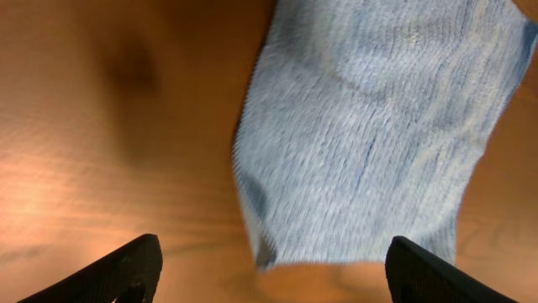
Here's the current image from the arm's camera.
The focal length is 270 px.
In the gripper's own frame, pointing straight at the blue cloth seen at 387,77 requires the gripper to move up.
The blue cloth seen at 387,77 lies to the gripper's right.
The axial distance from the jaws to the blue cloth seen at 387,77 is 163 millimetres.
